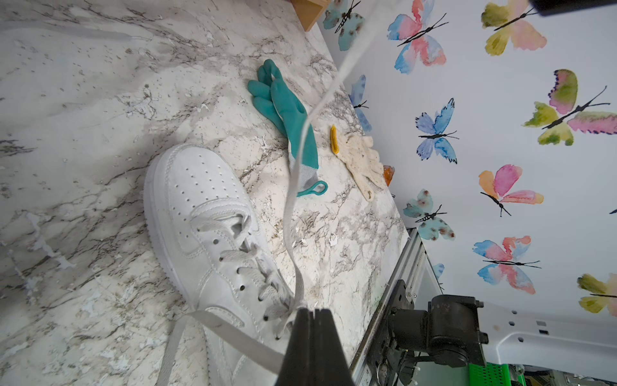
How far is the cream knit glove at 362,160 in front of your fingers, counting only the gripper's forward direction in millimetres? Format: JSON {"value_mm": 423}
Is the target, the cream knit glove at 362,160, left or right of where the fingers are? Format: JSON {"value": "right"}
